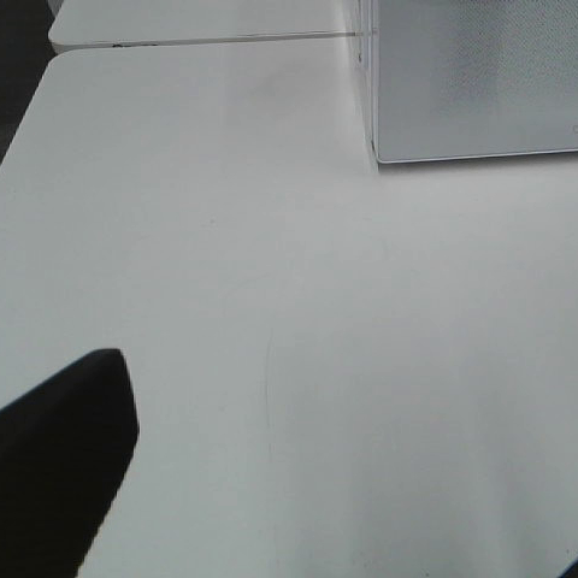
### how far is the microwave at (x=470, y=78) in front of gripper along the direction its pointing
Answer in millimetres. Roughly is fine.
373 millimeters

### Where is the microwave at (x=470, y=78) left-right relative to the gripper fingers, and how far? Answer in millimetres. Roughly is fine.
82 millimeters right

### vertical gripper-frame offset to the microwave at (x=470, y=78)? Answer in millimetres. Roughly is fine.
42 millimeters up

